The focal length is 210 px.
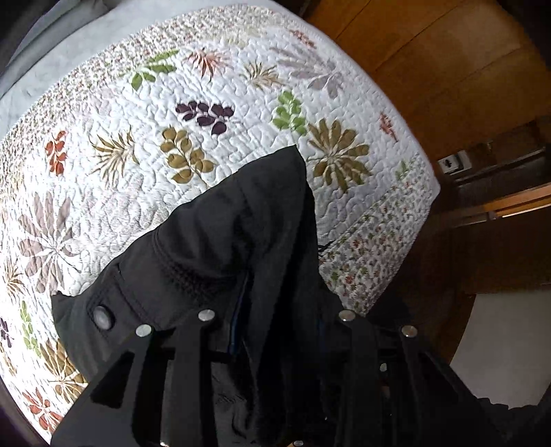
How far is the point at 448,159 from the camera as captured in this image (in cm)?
104.5

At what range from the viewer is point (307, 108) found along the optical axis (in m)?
0.329

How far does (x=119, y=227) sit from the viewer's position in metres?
0.214

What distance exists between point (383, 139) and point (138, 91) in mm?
484

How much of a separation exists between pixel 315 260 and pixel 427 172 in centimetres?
52.5

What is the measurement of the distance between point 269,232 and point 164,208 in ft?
0.582

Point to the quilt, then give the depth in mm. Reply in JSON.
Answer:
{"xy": [144, 113], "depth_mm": 240}

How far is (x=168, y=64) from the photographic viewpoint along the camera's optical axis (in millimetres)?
262

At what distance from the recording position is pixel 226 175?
26.7 cm

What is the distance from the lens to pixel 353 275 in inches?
12.13

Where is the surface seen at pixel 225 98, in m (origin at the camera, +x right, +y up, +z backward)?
(-0.082, 0.204, -0.285)

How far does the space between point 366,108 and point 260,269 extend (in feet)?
1.479

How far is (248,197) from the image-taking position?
12.3 centimetres

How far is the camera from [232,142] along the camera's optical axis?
0.909 ft

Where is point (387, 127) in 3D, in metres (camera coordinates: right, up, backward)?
(0.256, 0.232, -0.406)

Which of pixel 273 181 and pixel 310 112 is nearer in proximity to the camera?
pixel 273 181

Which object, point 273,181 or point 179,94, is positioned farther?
point 179,94
